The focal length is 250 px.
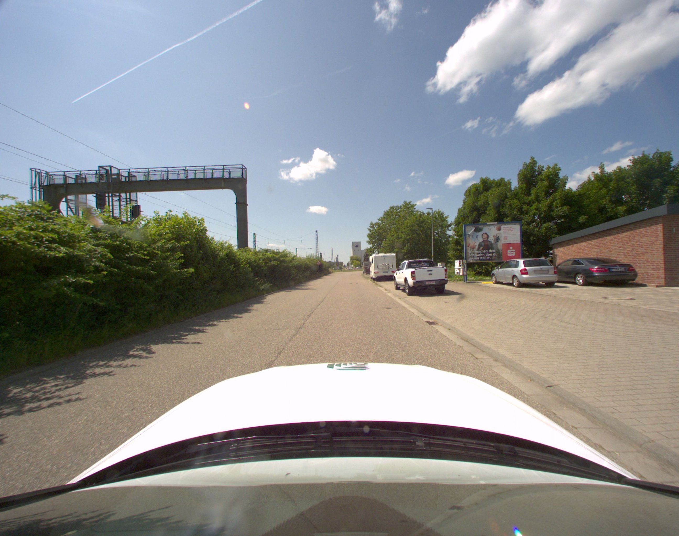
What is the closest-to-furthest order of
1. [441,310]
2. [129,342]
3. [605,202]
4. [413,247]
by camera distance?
1. [129,342]
2. [441,310]
3. [605,202]
4. [413,247]

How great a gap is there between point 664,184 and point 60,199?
1779 inches

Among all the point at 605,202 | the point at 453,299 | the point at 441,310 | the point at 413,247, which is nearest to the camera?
the point at 441,310

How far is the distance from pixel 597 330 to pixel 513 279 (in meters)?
9.13

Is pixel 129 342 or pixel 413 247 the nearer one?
pixel 129 342

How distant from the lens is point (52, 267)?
4898 mm

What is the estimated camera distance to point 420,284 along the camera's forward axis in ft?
39.5

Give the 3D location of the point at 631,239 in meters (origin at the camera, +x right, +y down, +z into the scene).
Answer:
(13.64, -1.26, 12.08)

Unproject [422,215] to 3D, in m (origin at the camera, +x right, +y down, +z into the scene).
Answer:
(10.28, -6.58, 33.35)

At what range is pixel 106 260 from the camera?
5.53m

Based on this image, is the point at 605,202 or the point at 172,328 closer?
the point at 172,328

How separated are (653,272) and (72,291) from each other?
19.5m

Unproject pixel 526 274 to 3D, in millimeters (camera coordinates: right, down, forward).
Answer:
(8868, 401, 12335)

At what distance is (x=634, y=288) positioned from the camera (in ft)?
34.6

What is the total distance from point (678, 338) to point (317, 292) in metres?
13.4

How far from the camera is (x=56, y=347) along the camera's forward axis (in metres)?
4.30

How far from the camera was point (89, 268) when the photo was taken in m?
4.98

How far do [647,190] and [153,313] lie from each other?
30357 millimetres

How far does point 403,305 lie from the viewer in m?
10.0

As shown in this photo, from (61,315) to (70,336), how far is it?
0.45 metres

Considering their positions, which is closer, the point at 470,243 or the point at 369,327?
the point at 369,327

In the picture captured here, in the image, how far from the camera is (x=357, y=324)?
671cm

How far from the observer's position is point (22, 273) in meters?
5.02
